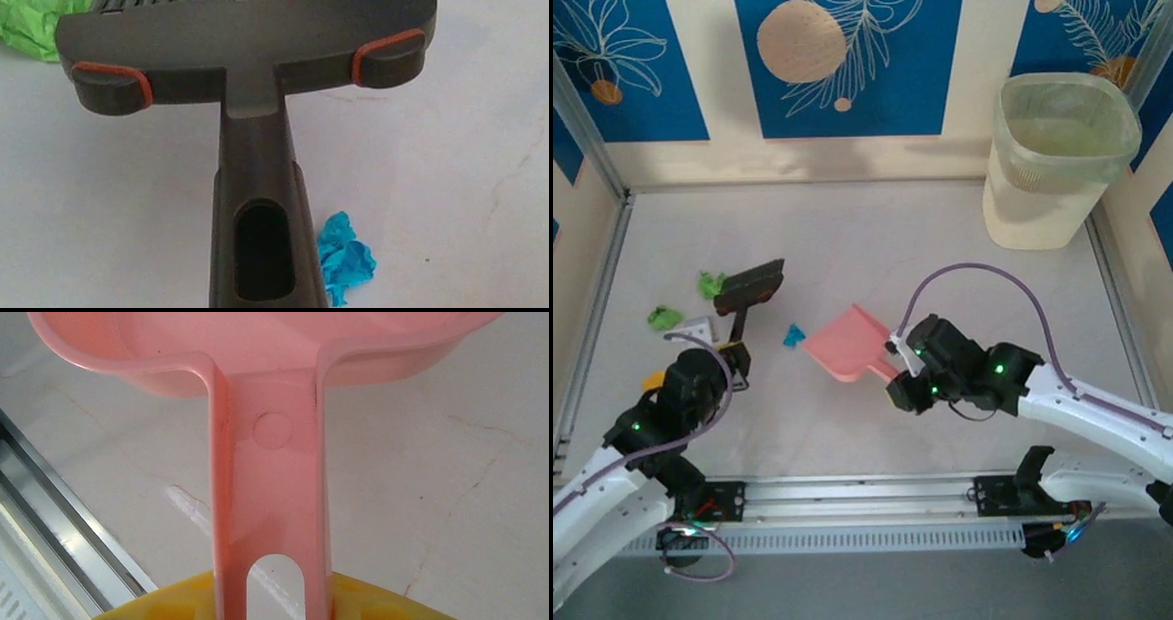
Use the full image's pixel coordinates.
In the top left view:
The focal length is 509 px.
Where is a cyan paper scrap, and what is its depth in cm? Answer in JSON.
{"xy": [344, 256], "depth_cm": 27.2}
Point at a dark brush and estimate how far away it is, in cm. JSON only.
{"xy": [250, 35], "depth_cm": 17.5}
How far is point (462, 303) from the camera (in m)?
0.299
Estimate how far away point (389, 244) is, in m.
0.304
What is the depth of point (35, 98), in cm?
27.5
